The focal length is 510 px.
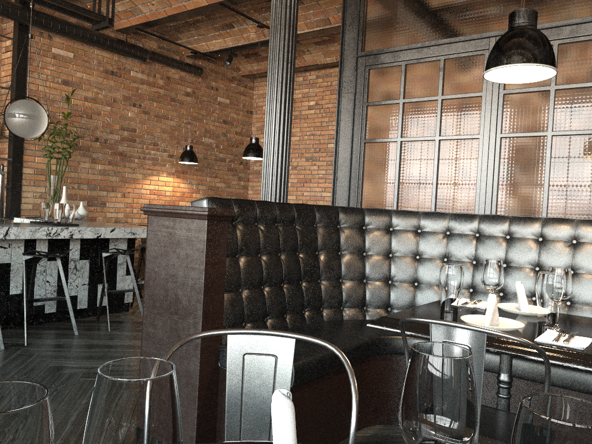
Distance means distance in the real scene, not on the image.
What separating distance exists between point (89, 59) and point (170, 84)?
1.35 m

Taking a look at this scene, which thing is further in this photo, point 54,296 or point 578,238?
point 54,296

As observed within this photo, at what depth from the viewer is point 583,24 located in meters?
3.26

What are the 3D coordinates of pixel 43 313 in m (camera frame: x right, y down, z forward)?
(-2.30, 0.84, 4.68)

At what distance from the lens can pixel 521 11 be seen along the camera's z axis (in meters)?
2.09

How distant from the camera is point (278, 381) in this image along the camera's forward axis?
50.4 inches

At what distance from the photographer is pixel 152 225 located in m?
2.57

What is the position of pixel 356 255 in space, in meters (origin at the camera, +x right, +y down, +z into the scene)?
(0.39, 0.21, 3.31)

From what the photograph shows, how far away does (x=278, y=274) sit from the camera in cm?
288

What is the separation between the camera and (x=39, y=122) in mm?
4512

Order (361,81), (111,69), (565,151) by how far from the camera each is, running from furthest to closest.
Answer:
(111,69), (361,81), (565,151)

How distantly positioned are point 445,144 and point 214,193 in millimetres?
5480

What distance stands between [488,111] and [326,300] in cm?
177

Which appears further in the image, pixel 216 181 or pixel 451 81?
pixel 216 181

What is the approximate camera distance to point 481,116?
3643mm

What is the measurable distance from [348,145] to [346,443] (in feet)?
8.05

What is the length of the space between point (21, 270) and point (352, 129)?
3.12 metres

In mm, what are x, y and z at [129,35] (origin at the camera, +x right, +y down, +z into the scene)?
(-2332, -2615, 7192)

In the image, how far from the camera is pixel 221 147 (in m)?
8.77

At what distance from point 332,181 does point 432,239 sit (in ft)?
4.10

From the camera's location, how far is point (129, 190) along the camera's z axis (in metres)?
7.35

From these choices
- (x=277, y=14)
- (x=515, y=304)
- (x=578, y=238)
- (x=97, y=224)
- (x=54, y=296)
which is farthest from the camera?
(x=97, y=224)

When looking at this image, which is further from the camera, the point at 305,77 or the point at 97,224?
the point at 305,77
